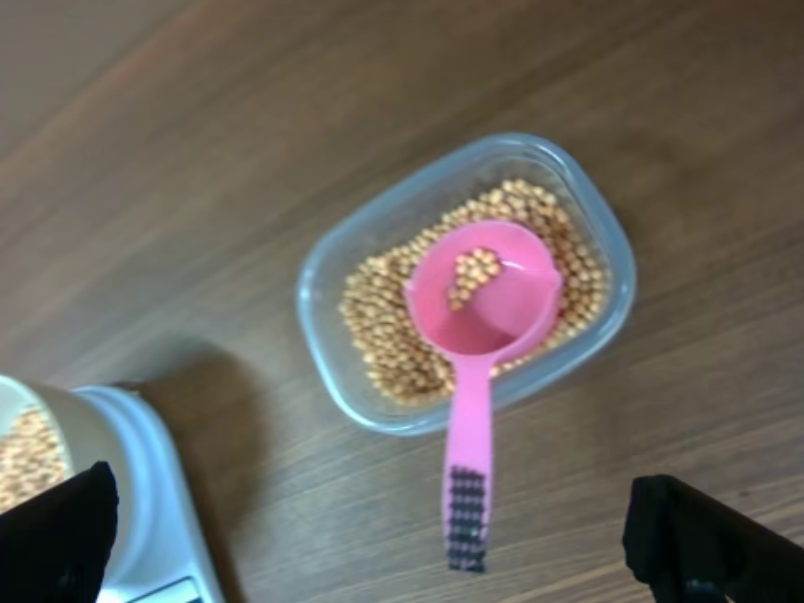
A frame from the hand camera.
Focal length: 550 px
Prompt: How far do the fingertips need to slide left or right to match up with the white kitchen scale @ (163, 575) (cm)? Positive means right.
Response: -14.9

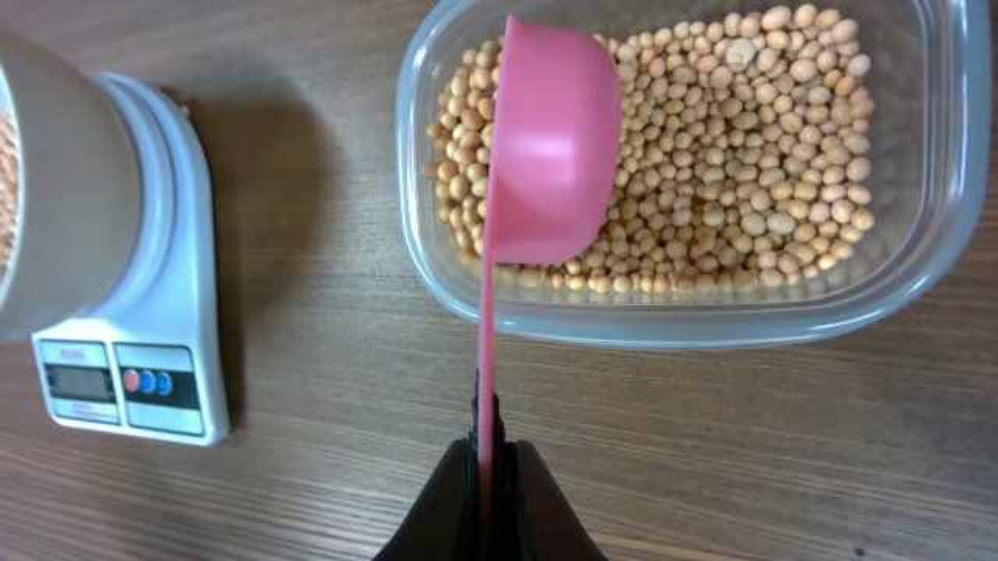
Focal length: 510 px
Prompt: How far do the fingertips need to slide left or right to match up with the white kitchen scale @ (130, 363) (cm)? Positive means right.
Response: -22.1

